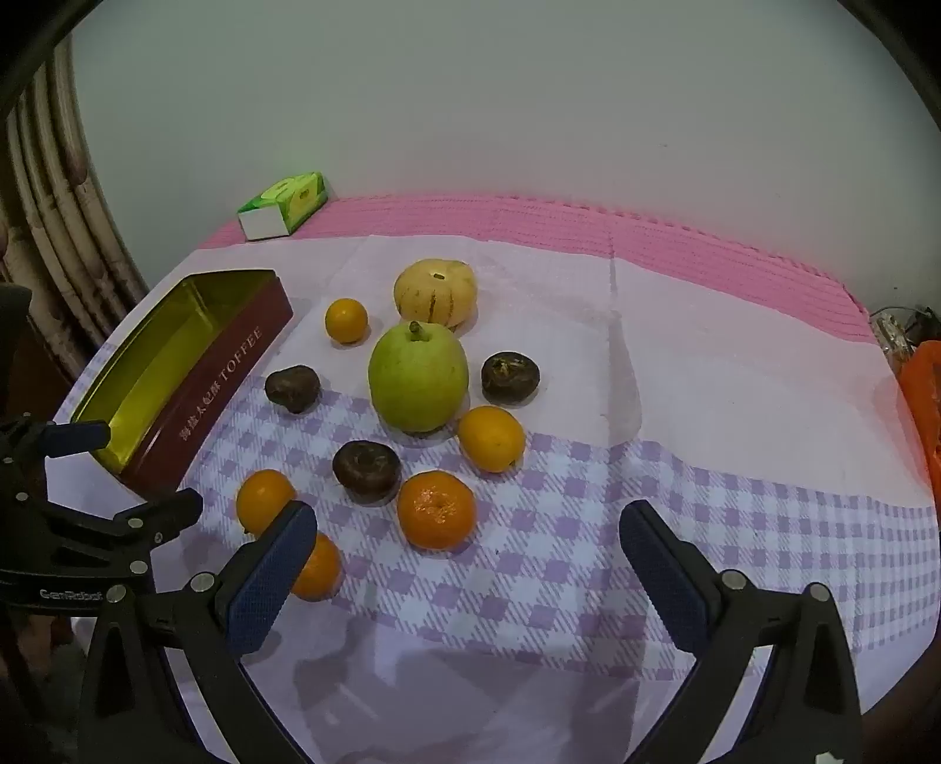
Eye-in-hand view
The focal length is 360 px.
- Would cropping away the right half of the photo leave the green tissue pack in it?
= yes
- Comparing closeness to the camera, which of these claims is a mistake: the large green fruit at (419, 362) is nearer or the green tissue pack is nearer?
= the green tissue pack is nearer
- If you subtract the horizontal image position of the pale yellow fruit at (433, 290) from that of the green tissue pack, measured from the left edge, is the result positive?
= no
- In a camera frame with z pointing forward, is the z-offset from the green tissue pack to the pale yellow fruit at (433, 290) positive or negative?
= negative
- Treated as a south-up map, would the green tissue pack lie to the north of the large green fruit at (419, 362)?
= no
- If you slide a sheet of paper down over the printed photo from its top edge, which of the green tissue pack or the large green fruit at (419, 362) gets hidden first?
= the green tissue pack
